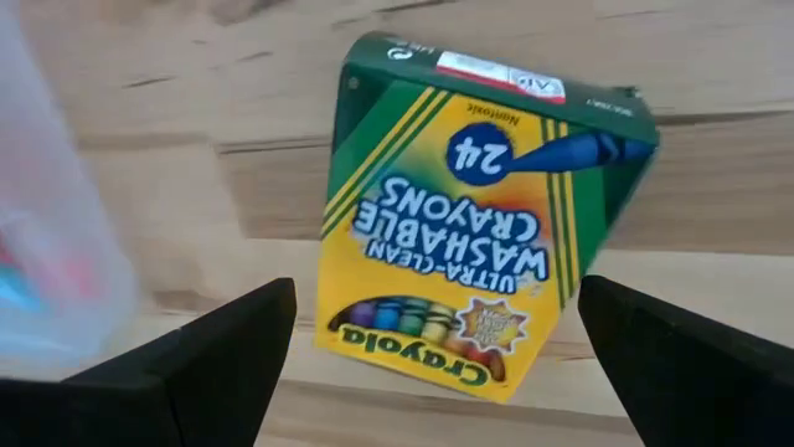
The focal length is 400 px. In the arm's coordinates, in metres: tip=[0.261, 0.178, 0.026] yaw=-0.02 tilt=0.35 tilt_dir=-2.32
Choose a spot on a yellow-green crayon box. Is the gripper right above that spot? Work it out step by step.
Yellow-green crayon box: at (478, 224)
Going straight down, the gripper lands at: (444, 289)
Offset right in the picture ≈ 0.007 m
Offset up in the picture ≈ 0.021 m
Picture right, in the arm's axes = (cos(yaw), sin(yaw)) = (cos(-0.02), sin(-0.02)) = (1.000, -0.020)
Picture up, in the arm's axes = (-sin(yaw), cos(yaw)) = (0.020, 1.000)
Move = offset right · picture right + offset up · picture up = 0.007 · (1.000, -0.020) + 0.021 · (0.020, 1.000) = (0.007, 0.021) m
Target = tip + move = (0.261, 0.178) + (0.007, 0.021) = (0.268, 0.199) m
Length of the move = √(0.007² + 0.021²) = 0.022 m
Lined up (within 0.02 m)? 0.022 ≥ 0.02, so no
